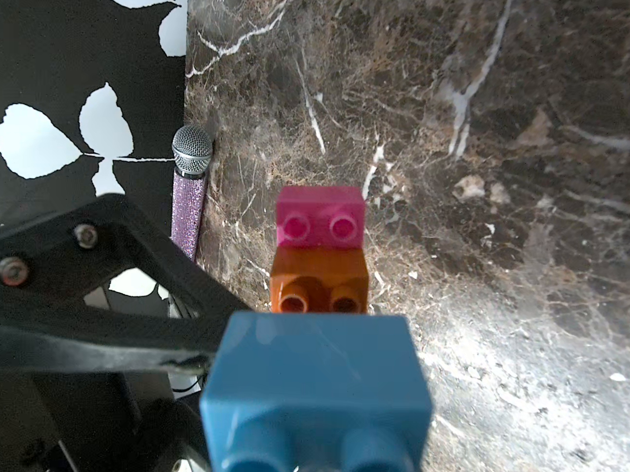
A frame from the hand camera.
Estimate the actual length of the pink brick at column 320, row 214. around 30 mm
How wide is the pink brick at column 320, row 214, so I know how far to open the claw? around 21 mm
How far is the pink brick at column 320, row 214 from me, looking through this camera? around 113 mm
